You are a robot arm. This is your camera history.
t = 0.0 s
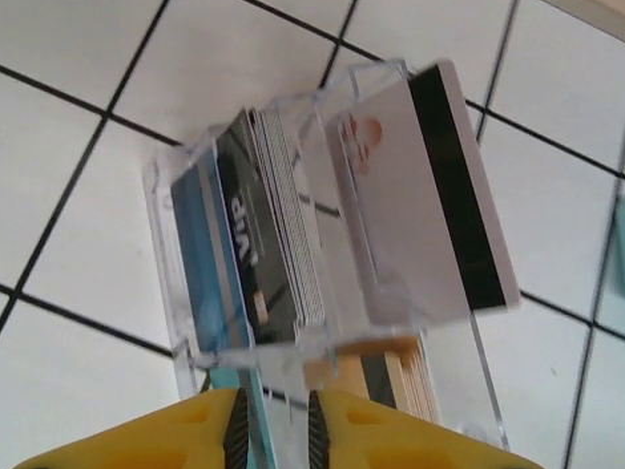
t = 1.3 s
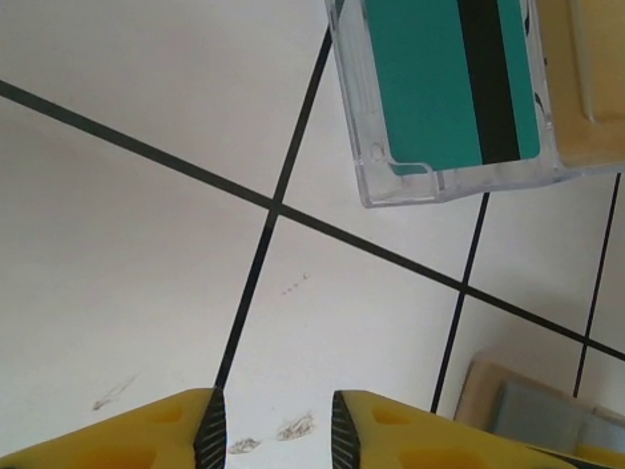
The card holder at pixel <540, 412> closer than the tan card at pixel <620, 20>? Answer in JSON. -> {"estimate": false}
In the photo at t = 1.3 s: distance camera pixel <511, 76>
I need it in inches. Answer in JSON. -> {"estimate_in": 6.3}
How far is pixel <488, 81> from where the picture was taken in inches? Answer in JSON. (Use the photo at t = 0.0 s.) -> {"estimate_in": 13.2}
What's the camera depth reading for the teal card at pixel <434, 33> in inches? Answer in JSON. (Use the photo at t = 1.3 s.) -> {"estimate_in": 6.6}
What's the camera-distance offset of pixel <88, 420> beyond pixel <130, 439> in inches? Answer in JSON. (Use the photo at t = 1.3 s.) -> {"estimate_in": 2.9}
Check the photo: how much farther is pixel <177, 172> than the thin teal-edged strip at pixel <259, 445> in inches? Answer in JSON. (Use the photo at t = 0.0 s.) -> {"estimate_in": 2.1}
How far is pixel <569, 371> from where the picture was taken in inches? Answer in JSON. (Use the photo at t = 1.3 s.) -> {"estimate_in": 11.0}
